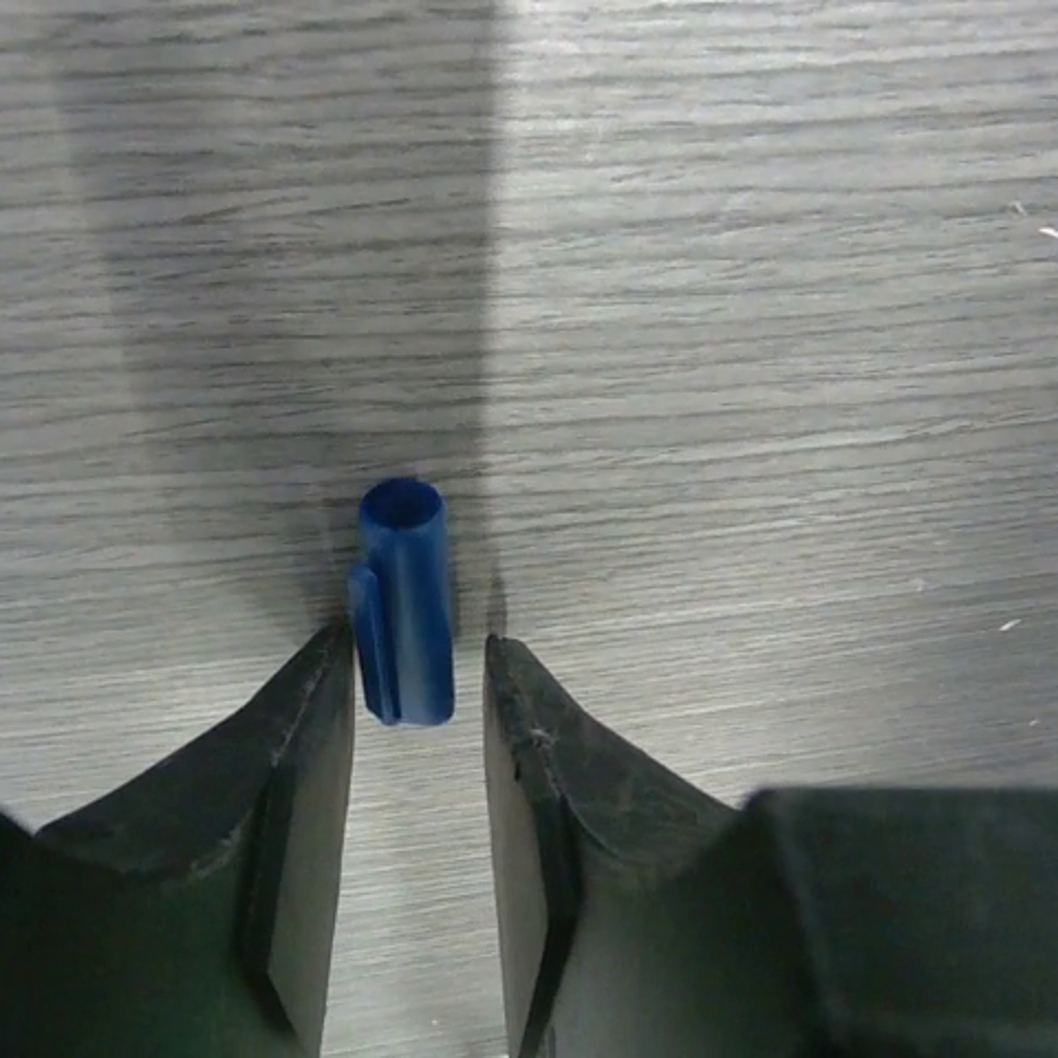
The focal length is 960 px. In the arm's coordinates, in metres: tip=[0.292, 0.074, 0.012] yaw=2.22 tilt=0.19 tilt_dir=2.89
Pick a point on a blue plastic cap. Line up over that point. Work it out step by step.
Blue plastic cap: at (400, 574)
Where the gripper would land: (413, 649)
Error right in the image ≈ -0.003 m
Error up in the image ≈ 0.025 m
Image right, in the arm's axes = (cos(yaw), sin(yaw)) = (cos(2.22), sin(2.22)) = (-0.605, 0.797)
Image up, in the arm's axes = (-sin(yaw), cos(yaw)) = (-0.797, -0.605)
Move = error right × image right + error up × image up = -0.003 × (-0.605, 0.797) + 0.025 × (-0.797, -0.605) = (-0.018, -0.018) m
Goal = tip + move = (0.292, 0.074) + (-0.018, -0.018) = (0.274, 0.056) m
Length of the move = √((-0.018)² + (-0.018)²) = 0.025 m
Lined up before the move (within 0.02 m)? 0.025 ≥ 0.02, so no
